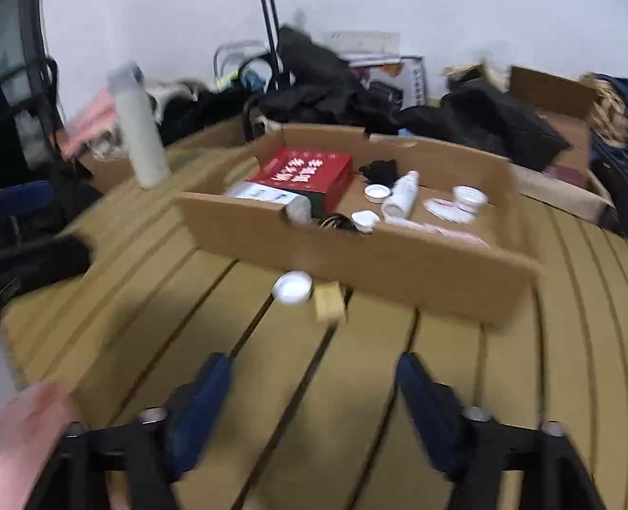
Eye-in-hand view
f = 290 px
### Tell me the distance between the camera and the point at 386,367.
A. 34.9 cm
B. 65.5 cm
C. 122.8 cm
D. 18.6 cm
D.

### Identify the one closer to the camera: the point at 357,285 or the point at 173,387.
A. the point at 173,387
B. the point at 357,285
A.

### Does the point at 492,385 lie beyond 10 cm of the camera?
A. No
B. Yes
B.

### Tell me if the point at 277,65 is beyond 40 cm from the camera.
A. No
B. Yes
B.

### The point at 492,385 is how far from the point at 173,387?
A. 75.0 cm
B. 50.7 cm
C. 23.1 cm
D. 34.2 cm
C.

